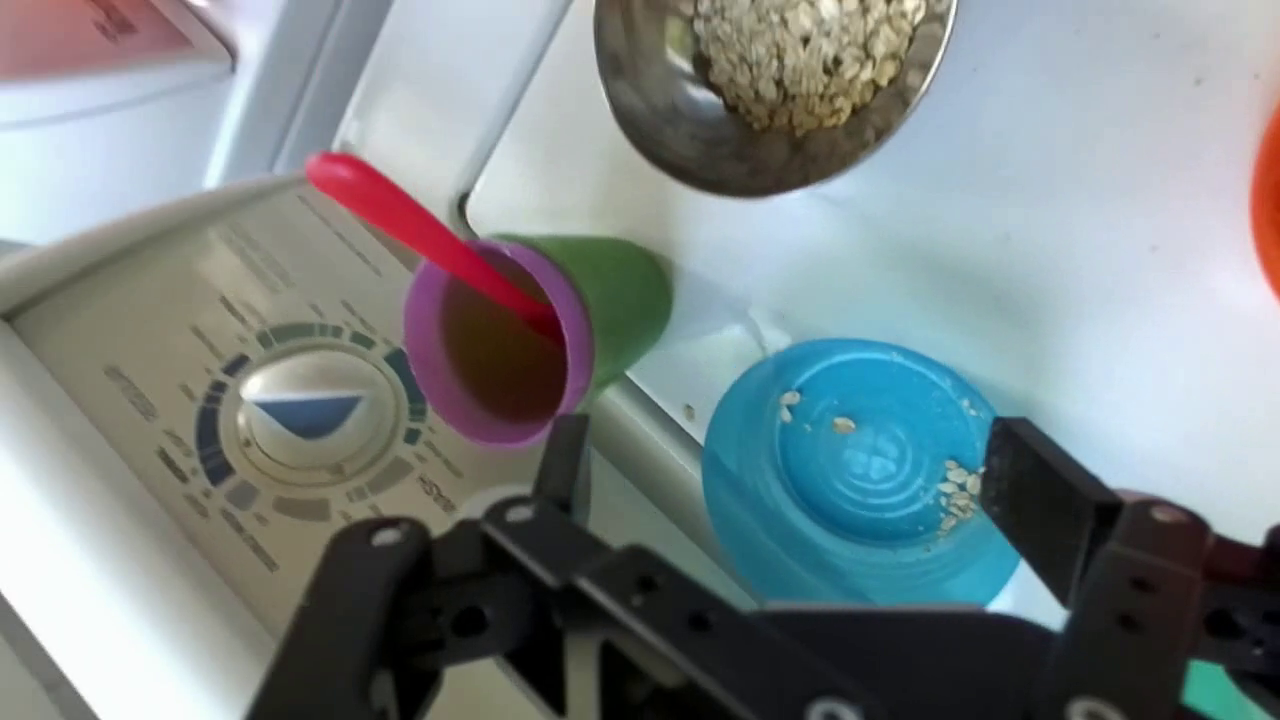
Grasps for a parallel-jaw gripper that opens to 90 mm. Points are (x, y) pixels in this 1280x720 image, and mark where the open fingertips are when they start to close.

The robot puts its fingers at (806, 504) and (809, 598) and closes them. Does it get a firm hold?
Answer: Yes

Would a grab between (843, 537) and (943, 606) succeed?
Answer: No

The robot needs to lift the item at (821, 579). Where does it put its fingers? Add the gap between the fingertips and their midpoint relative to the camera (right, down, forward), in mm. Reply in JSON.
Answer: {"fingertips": [[706, 387], [781, 432]], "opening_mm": 38, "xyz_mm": [42, 20, 316]}

